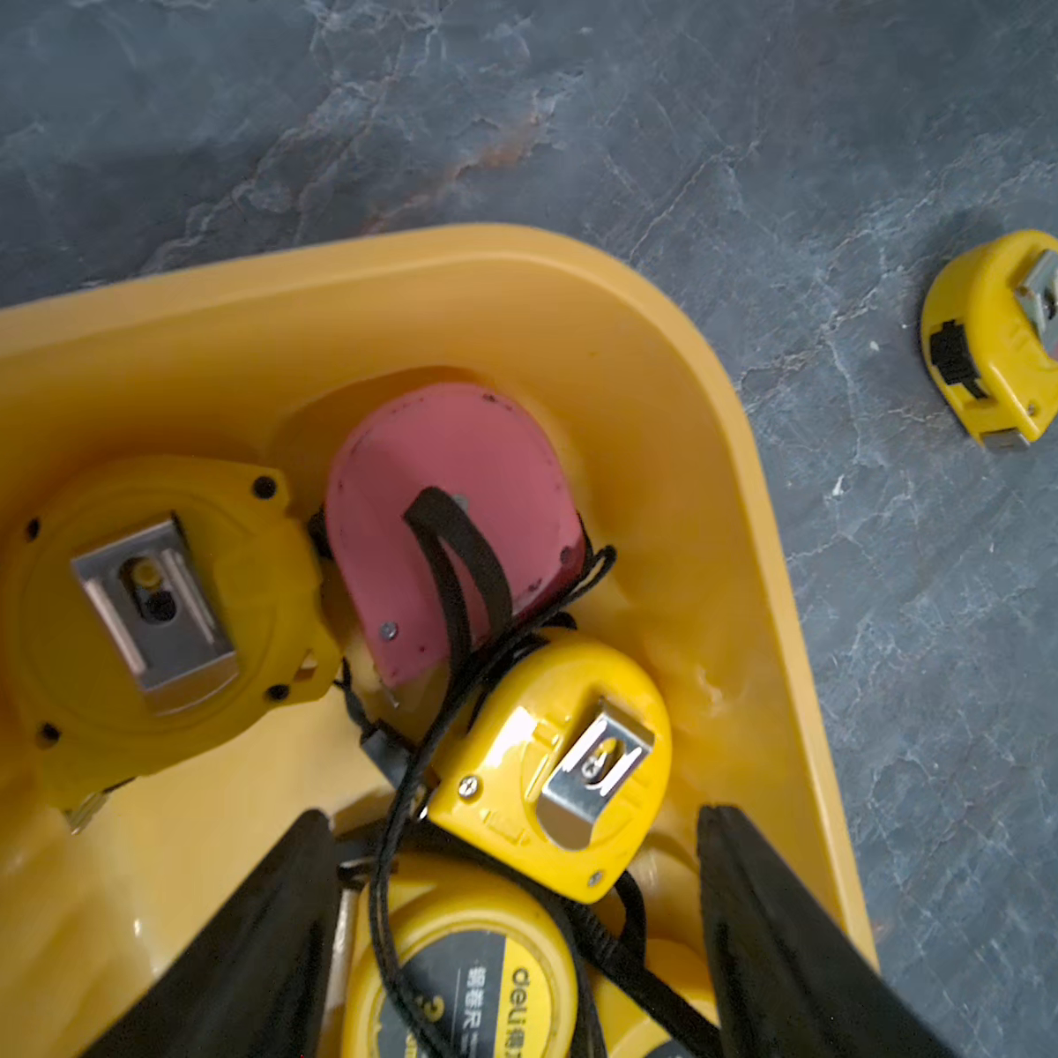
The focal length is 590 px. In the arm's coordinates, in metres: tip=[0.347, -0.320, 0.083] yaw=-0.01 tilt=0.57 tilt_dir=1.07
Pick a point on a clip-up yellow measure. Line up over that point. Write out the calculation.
Clip-up yellow measure: at (1009, 328)
Where the gripper would land: (458, 760)
Gap right in the picture ≈ 0.182 m
Gap up in the picture ≈ 0.110 m
Picture right, in the arm's axes = (cos(yaw), sin(yaw)) = (cos(-0.01), sin(-0.01)) = (1.000, -0.010)
Picture up, in the arm's axes = (-sin(yaw), cos(yaw)) = (0.010, 1.000)
Move = gap right × picture right + gap up × picture up = 0.182 × (1.000, -0.010) + 0.110 × (0.010, 1.000) = (0.183, 0.108) m
New position = tip + move = (0.347, -0.320) + (0.183, 0.108) = (0.530, -0.212) m
Distance to move = √(0.183² + 0.108²) = 0.212 m
Already lined up (within 0.02 m)? 0.212 ≥ 0.02, so no
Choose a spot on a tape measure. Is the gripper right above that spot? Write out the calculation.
Tape measure: at (158, 626)
Where the gripper would land: (458, 760)
Gap right in the picture ≈ -0.059 m
Gap up in the picture ≈ 0.031 m
Picture right, in the arm's axes = (cos(yaw), sin(yaw)) = (cos(-0.01), sin(-0.01)) = (1.000, -0.010)
Picture up, in the arm's axes = (-sin(yaw), cos(yaw)) = (0.010, 1.000)
Move = gap right × picture right + gap up × picture up = -0.059 × (1.000, -0.010) + 0.031 × (0.010, 1.000) = (-0.059, 0.032) m
New position = tip + move = (0.347, -0.320) + (-0.059, 0.032) = (0.288, -0.288) m
Distance to move = √((-0.059)² + 0.032²) = 0.067 m
Lined up (within 0.02 m)? 0.067 ≥ 0.02, so no
